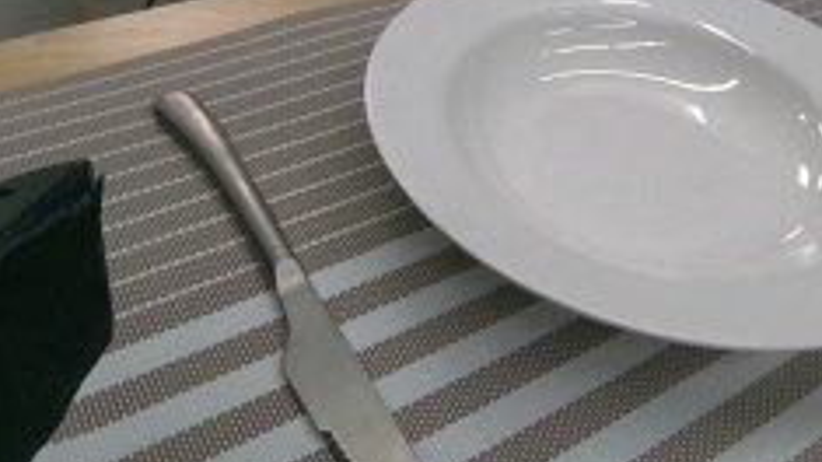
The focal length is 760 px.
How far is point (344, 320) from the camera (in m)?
0.24
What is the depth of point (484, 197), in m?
0.25
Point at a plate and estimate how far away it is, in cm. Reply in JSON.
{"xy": [652, 131], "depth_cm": 31.2}
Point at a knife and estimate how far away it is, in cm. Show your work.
Location: (313, 348)
Edge pixels: (286, 370), (343, 336)
Apparent size = √((343 - 286)² + (370 - 336)²) = 66 px
Real size ≈ 2.0 cm
Distance from the camera = focal length · real size / apparent size = 760 · 2.0 / 66 = 23.0 cm
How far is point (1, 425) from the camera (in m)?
0.07
